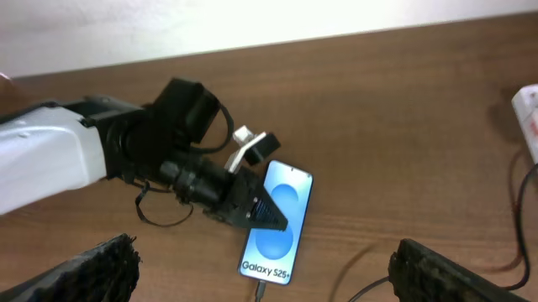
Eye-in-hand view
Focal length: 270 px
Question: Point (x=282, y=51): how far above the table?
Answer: About 0.0 inches.

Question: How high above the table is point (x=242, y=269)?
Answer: About 0.8 inches.

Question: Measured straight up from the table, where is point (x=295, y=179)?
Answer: About 0.6 inches.

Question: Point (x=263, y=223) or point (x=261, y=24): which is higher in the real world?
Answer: Point (x=263, y=223).

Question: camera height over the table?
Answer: About 15.9 inches.

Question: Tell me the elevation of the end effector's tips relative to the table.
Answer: About 12.1 inches.

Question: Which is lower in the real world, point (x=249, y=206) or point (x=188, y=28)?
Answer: Point (x=188, y=28).

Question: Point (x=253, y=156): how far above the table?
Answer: About 3.9 inches.

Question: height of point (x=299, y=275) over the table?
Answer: About 0.0 inches.

